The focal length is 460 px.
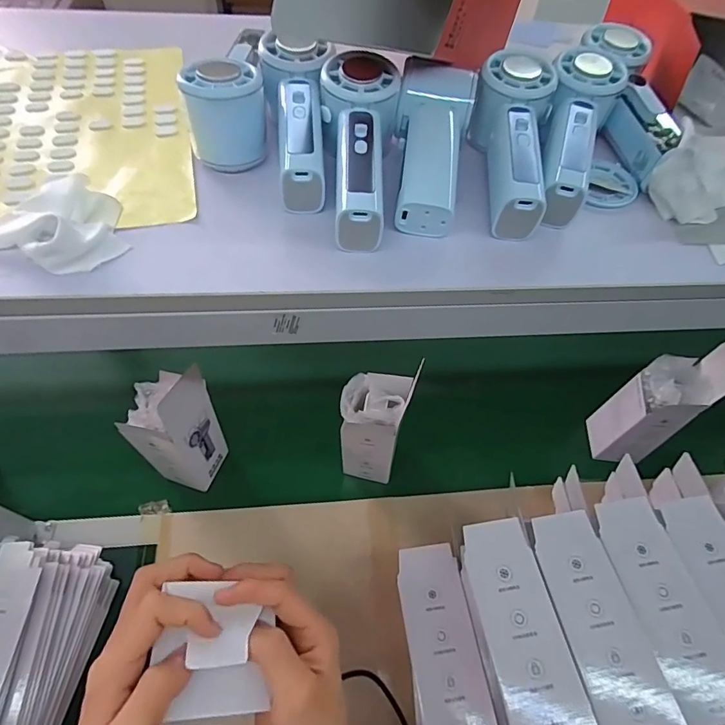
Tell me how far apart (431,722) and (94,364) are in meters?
0.681

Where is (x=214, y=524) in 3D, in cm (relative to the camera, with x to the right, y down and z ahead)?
(-21.2, 23.2, 66.0)

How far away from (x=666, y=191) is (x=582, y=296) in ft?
0.375

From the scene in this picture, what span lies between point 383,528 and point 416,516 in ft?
0.167

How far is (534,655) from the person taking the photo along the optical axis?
1.345 ft

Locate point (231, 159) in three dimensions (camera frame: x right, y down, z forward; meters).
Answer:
(-0.102, -0.157, 0.357)

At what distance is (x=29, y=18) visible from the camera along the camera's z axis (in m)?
0.479

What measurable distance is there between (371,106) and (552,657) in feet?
1.572

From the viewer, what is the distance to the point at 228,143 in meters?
0.352

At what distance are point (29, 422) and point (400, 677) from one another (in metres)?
0.647

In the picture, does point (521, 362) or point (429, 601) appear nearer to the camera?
point (429, 601)

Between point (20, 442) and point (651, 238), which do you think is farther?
point (20, 442)

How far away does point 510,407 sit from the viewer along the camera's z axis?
0.932 m

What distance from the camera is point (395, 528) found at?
0.672 meters

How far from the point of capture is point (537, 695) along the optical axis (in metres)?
0.394

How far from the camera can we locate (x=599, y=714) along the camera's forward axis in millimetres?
388

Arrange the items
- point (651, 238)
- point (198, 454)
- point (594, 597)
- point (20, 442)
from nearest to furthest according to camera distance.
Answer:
point (651, 238) → point (594, 597) → point (198, 454) → point (20, 442)

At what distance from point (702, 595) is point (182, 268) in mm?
550

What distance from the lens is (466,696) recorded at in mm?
446

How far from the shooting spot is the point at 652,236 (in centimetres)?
35.1

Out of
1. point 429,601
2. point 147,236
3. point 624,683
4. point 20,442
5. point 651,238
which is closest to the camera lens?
point 147,236

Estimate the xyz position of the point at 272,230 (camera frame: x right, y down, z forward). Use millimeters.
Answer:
(-65, -96, 333)
